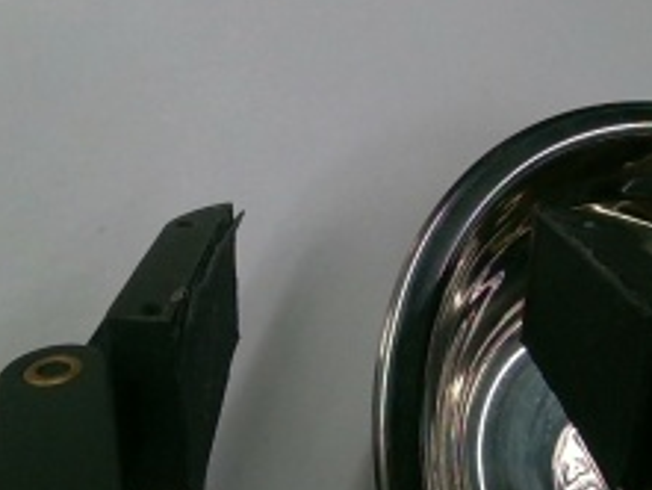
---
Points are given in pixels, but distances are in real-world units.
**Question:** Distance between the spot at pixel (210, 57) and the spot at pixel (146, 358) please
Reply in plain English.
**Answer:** Around 12.0 cm, point to point.

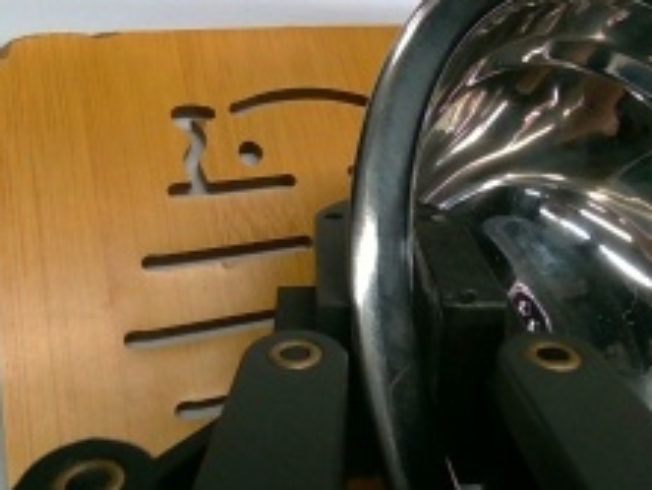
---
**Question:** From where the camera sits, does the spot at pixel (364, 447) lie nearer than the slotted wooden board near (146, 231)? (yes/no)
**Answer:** Yes.

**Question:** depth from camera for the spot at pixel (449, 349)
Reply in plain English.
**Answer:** The spot at pixel (449, 349) sits about 7.8 cm away.

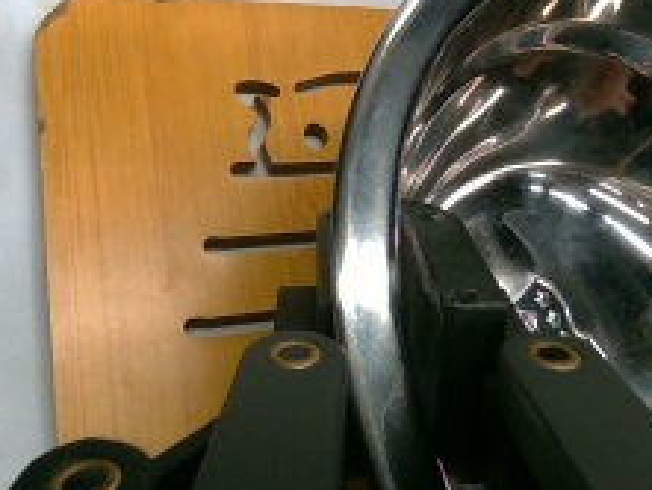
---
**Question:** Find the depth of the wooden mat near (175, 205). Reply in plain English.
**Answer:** 12.3 cm from the camera.

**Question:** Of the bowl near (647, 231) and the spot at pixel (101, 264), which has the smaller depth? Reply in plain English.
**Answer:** Pretty sure it's the spot at pixel (101, 264).

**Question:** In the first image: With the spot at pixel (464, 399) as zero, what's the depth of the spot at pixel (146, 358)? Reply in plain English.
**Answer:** Looks like -5.6 cm.

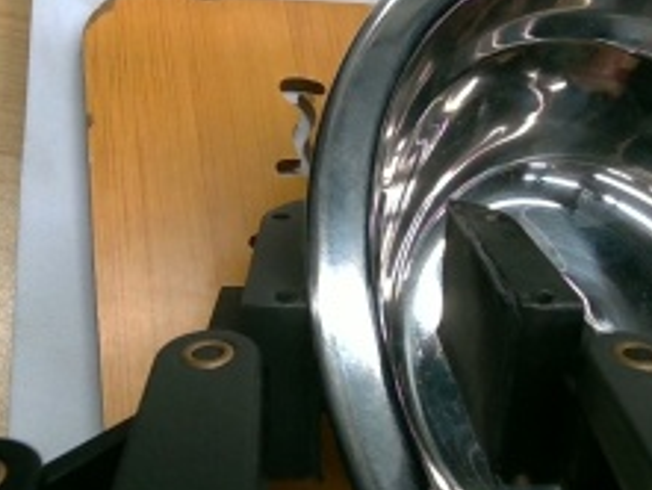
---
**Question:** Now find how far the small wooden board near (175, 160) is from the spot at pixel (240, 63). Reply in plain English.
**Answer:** Roughly 2.7 cm.

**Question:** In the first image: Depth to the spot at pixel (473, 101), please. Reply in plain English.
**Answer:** Close to 18.3 cm.

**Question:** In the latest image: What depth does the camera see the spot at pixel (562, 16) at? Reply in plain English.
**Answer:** The depth is 12.5 cm.

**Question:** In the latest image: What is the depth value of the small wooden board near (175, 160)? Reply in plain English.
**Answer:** About 12.2 cm from the camera.

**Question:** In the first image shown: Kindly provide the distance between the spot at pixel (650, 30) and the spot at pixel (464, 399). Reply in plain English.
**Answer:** It's about 15.2 cm.

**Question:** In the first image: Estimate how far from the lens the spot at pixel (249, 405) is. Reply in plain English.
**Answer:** The depth is 14.1 cm.

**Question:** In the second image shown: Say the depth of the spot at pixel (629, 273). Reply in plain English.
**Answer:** The spot at pixel (629, 273) sits about 16.3 cm away.

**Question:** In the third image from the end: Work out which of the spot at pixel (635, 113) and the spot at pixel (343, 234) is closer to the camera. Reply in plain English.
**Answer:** The spot at pixel (343, 234), I think.

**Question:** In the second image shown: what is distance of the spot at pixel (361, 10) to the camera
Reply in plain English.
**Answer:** Its depth is about 17.9 cm.

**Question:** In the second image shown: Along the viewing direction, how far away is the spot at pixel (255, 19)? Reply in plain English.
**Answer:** Looks like 16.8 cm.

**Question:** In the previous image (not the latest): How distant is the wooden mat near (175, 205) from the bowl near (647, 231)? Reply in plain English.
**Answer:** Close to 11.7 cm.

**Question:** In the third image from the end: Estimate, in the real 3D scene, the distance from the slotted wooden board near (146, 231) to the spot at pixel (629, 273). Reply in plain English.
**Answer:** Approximately 11.9 cm.

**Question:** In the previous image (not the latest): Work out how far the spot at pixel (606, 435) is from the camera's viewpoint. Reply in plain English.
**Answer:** The spot at pixel (606, 435) sits about 6.1 cm away.

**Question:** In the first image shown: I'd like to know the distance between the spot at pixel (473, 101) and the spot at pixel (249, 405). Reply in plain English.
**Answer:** roughly 10.5 cm

